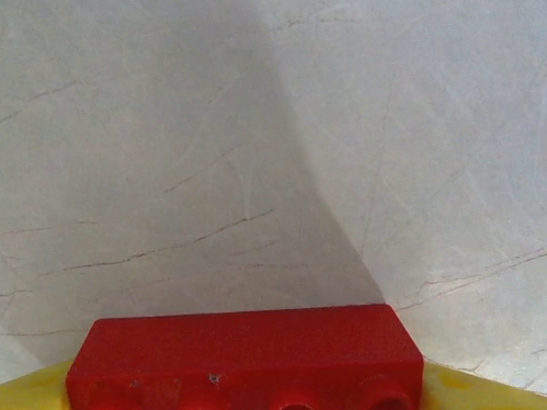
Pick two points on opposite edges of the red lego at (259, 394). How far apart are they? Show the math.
True size ≈ 6.3 cm
Endpoints: (69, 394), (419, 394)
Size in pixels = 419 − 69 = 350 px
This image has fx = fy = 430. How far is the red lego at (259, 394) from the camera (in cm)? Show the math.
Distance from the camera = focal length × true size ÷ size in pixels = 430 × 6.3 ÷ 350 = 7.7 cm
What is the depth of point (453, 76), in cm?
7.7
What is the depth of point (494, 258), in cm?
8.9
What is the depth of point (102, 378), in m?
0.075
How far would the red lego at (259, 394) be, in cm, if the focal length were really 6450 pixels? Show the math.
Distance from the camera = focal length × true size ÷ size in pixels = 6450 × 6.3 ÷ 350 = 116.1 cm
